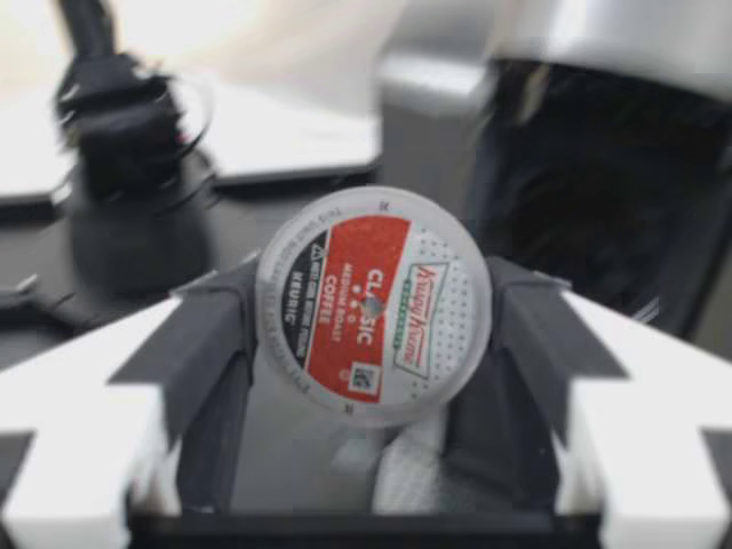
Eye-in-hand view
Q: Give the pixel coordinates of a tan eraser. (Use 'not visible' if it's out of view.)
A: not visible
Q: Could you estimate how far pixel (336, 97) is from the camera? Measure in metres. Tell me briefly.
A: I'd estimate 0.938 m.
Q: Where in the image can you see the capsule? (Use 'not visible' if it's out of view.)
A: (375, 303)
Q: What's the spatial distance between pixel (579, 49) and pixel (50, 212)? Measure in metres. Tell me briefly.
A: approx 0.647 m
